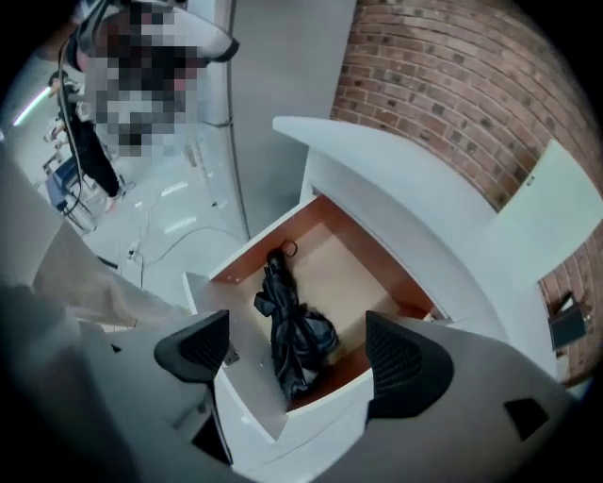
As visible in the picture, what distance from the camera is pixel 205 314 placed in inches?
2.61

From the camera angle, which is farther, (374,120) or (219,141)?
(374,120)

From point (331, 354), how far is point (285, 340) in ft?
0.38

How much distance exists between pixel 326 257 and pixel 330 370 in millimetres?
249

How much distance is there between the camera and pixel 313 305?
0.973 feet

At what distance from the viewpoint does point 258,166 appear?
53.4cm

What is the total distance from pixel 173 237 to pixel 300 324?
1.32m

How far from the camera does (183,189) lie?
1.14 meters

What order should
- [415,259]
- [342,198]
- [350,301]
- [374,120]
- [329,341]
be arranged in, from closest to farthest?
[415,259]
[342,198]
[329,341]
[350,301]
[374,120]

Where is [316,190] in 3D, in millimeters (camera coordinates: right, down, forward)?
(29, -99, 258)

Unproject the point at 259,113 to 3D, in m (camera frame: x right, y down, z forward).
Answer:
(-0.139, -0.436, 0.375)

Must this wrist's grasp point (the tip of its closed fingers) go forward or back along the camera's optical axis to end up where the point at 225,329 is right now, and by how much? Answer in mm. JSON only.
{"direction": "back", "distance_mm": 33}

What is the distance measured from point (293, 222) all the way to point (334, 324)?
233mm

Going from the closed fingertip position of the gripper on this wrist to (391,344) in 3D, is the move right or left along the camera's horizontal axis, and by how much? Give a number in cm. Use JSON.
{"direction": "right", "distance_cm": 4.9}

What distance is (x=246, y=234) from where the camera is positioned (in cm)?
77.3

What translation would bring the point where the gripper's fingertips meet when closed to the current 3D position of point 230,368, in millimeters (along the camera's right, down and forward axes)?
(-97, 132, 51)

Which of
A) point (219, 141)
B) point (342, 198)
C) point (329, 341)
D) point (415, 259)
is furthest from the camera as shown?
point (219, 141)

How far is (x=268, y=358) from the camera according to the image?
0.788ft

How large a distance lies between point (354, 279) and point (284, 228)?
0.19 m

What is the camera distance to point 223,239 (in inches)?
36.47

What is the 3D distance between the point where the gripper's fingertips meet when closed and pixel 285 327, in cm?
15.5

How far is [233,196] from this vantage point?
0.56m

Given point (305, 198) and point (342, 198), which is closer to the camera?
point (342, 198)

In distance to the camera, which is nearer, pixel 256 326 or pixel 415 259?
pixel 415 259

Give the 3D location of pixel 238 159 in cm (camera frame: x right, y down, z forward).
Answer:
(-22.8, -30.5, 45.9)

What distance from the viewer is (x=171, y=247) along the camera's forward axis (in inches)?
37.57

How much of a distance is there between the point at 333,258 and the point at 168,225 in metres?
1.47
